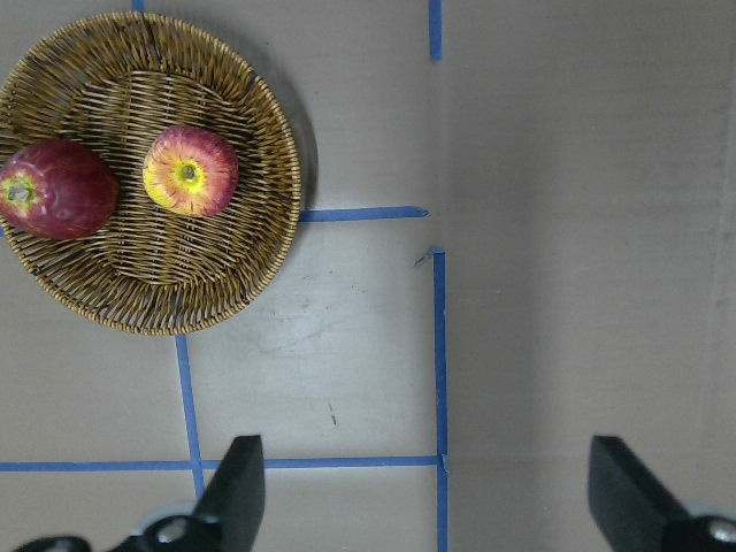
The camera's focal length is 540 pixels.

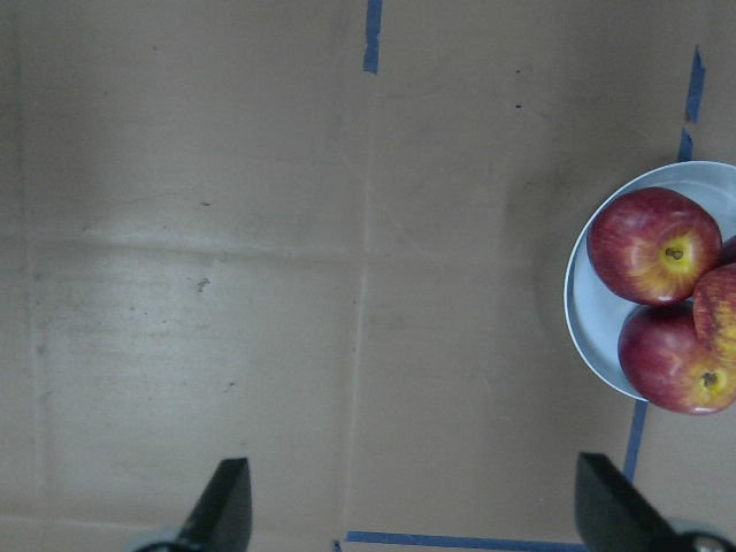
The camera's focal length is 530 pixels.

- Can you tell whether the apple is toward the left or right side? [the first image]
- left
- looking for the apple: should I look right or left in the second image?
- right
